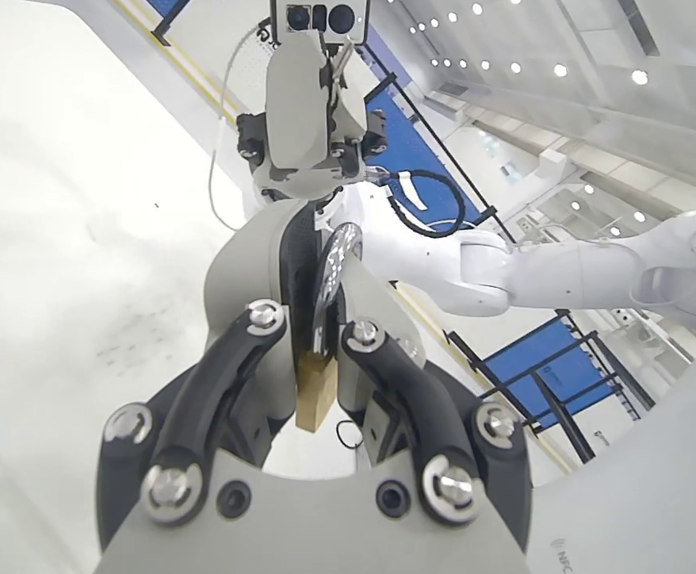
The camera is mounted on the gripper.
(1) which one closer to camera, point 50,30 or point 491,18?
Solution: point 50,30
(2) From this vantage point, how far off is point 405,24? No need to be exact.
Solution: 6.3 m
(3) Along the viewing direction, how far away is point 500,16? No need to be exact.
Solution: 5.6 m
